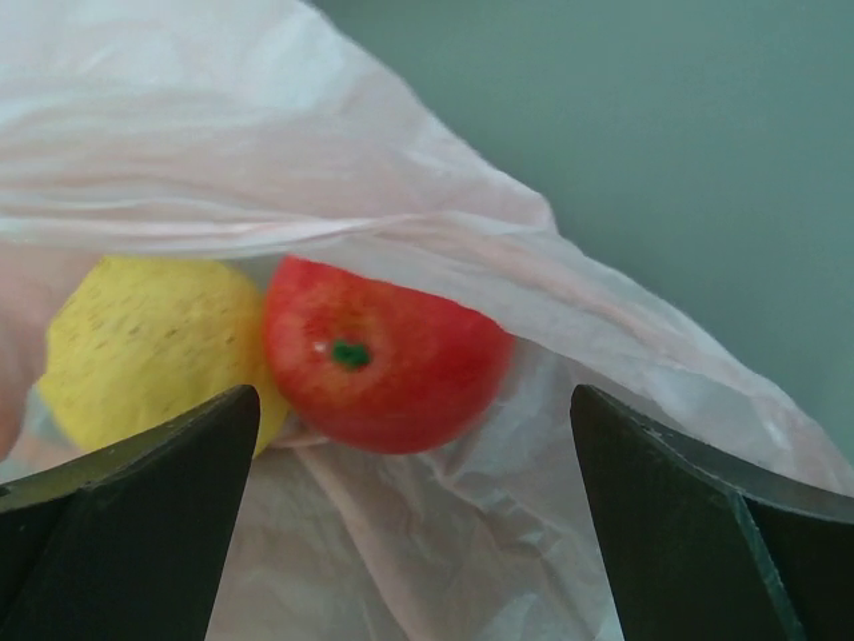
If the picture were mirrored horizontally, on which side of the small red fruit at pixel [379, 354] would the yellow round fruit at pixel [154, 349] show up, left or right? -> Right
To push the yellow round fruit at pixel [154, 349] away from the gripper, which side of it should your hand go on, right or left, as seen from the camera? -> Right
